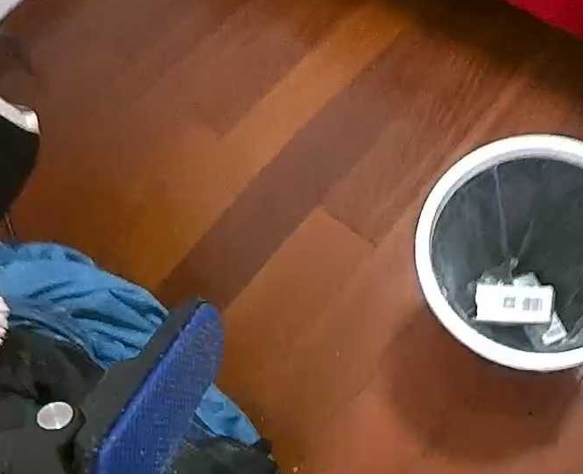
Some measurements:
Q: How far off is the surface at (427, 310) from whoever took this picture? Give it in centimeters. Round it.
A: Roughly 77cm from the viewpoint.
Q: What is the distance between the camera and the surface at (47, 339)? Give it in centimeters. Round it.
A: Somewhere near 55cm.
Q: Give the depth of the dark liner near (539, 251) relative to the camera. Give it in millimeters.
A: It's about 670mm away.
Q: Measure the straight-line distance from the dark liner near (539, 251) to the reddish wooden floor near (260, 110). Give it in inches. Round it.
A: ~23in
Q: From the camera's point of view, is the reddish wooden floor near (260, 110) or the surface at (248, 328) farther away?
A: It's the reddish wooden floor near (260, 110).
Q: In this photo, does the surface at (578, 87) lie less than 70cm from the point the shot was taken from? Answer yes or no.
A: No.
